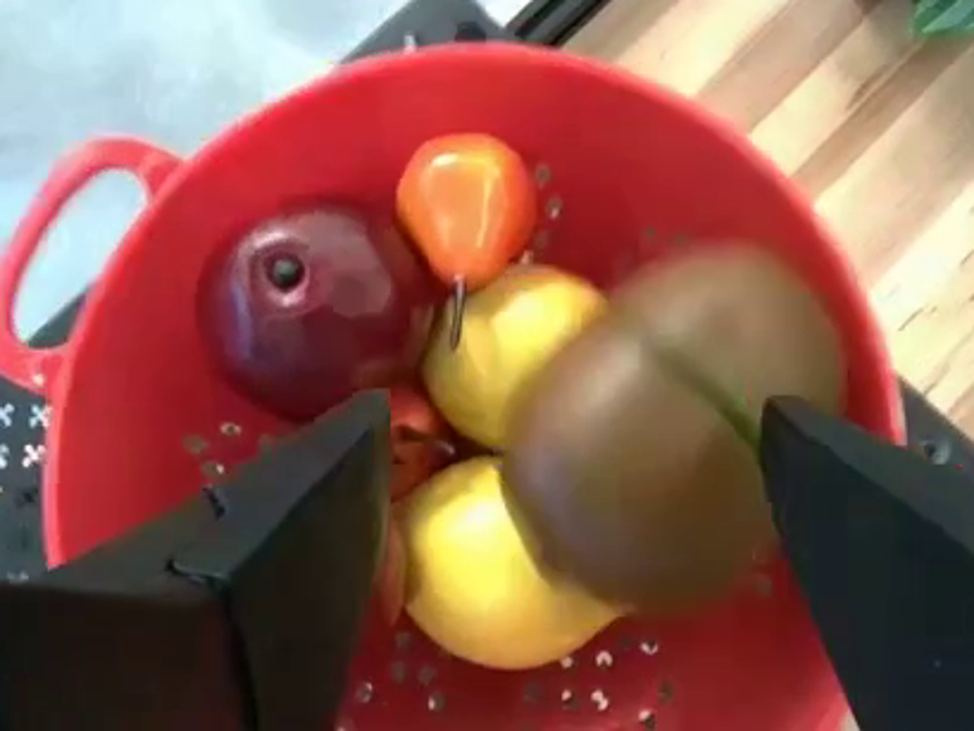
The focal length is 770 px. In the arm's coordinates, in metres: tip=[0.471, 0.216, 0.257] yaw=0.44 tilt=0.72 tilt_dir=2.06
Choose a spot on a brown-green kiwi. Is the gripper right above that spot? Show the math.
Brown-green kiwi: pixel (670, 458)
Where the gripper would land: (577, 472)
Error right in the image ≈ 0.015 m
Error up in the image ≈ 0.002 m
Image right, in the arm's axes = (cos(yaw), sin(yaw)) = (cos(0.44), sin(0.44)) = (0.905, 0.426)
Image up, in the arm's axes = (-sin(yaw), cos(yaw)) = (-0.426, 0.905)
Move = error right × image right + error up × image up = 0.015 × (0.905, 0.426) + 0.002 × (-0.426, 0.905) = (0.013, 0.008) m
New position = tip + move = (0.471, 0.216) + (0.013, 0.008) = (0.484, 0.224) m
Distance to move = √(0.013² + 0.008²) = 0.015 m
Lined up (within 0.02 m)? 0.015 < 0.02, so yes
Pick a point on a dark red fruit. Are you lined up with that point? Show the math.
Dark red fruit: pixel (310, 303)
Where the gripper would land: (577, 472)
Error right in the image ≈ -0.049 m
Error up in the image ≈ 0.031 m
Image right, in the arm's axes = (cos(yaw), sin(yaw)) = (cos(0.44), sin(0.44)) = (0.905, 0.426)
Image up, in the arm's axes = (-sin(yaw), cos(yaw)) = (-0.426, 0.905)
Move = error right × image right + error up × image up = -0.049 × (0.905, 0.426) + 0.031 × (-0.426, 0.905) = (-0.058, 0.007) m
New position = tip + move = (0.471, 0.216) + (-0.058, 0.007) = (0.413, 0.223) m
Distance to move = √((-0.058)² + 0.007²) = 0.058 m
Lined up (within 0.02 m)? 0.058 ≥ 0.02, so no
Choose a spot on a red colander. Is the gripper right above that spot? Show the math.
Red colander: pixel (101, 389)
Where the gripper would land: (577, 472)
Error right in the image ≈ -0.093 m
Error up in the image ≈ 0.018 m
Image right, in the arm's axes = (cos(yaw), sin(yaw)) = (cos(0.44), sin(0.44)) = (0.905, 0.426)
Image up, in the arm's axes = (-sin(yaw), cos(yaw)) = (-0.426, 0.905)
Move = error right × image right + error up × image up = -0.093 × (0.905, 0.426) + 0.018 × (-0.426, 0.905) = (-0.092, -0.023) m
New position = tip + move = (0.471, 0.216) + (-0.092, -0.023) = (0.379, 0.193) m
Distance to move = √((-0.092)² + (-0.023)²) = 0.095 m
Lined up (within 0.02 m)? 0.095 ≥ 0.02, so no
